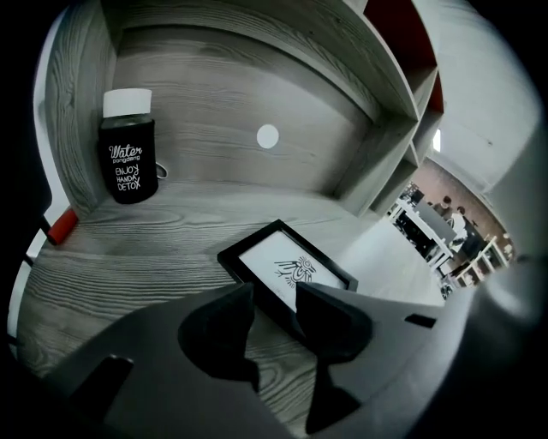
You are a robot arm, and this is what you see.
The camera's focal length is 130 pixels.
The spot at 347,165 lies at roughly 375 millimeters from the camera.
The spot at 322,135 sits 278 millimeters from the camera.
In this image, the depth of the spot at 356,259 is roughly 209 millimeters.
The range from the camera to the spot at 312,227 is 240 millimeters.
A string stretched from the spot at 322,135 to the spot at 300,225 would measure 234 millimeters.
A straight line from the spot at 312,239 to the spot at 303,225 would be 36 millimeters long.
From the lens, the spot at 303,225 is about 238 millimeters away.
